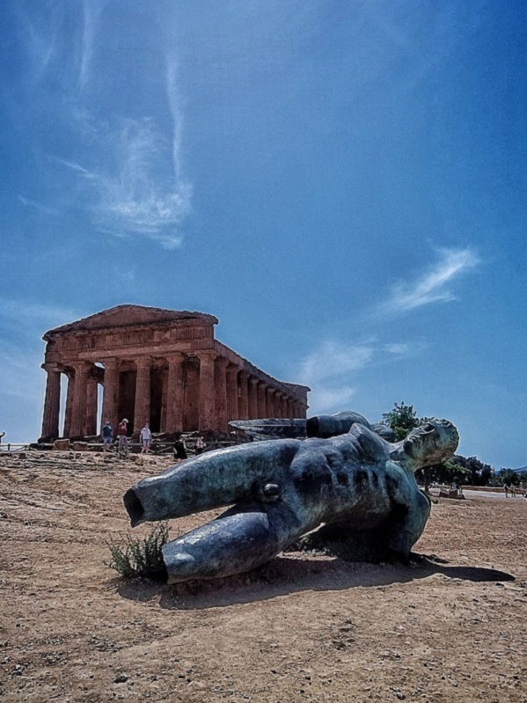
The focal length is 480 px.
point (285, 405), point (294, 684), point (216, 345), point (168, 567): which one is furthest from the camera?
point (285, 405)

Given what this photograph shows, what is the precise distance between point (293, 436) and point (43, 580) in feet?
11.5

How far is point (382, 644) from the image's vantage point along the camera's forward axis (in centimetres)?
316

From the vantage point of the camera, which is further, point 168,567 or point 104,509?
point 104,509

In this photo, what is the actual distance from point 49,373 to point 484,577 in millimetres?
34632

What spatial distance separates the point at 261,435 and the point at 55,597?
322 cm

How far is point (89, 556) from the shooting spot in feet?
18.8

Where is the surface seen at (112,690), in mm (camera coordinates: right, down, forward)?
(-808, 1816, 2541)

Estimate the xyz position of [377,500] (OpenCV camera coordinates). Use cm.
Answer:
(142, 186, 591)

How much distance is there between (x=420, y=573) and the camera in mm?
5563

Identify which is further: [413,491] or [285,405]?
[285,405]

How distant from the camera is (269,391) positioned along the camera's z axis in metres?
44.2

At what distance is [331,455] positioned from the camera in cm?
577

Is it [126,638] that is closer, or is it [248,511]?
[126,638]

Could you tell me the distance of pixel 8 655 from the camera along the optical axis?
9.57ft

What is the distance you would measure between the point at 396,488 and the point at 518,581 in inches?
63.9

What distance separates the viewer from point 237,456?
5.28m

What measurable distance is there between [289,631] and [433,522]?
31.9ft

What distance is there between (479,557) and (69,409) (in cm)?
3267

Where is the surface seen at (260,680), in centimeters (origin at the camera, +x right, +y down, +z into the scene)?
(-1, 185, 264)

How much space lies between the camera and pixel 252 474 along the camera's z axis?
17.2 ft

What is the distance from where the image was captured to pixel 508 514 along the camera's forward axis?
15.5 meters

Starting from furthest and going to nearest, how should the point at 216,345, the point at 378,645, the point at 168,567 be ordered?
the point at 216,345
the point at 168,567
the point at 378,645
